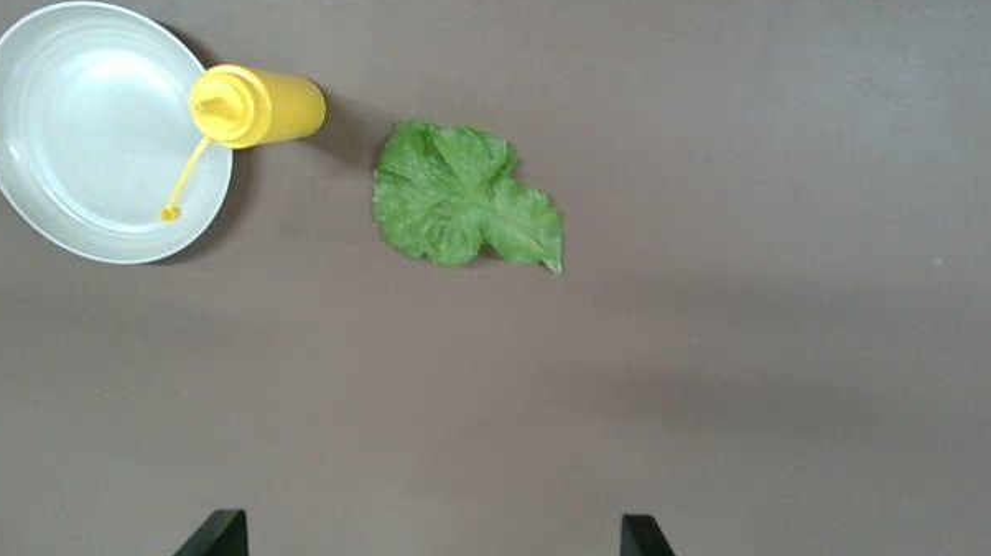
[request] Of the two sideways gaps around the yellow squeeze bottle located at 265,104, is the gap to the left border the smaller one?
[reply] yes
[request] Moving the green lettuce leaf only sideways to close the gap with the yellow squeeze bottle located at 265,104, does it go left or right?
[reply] left
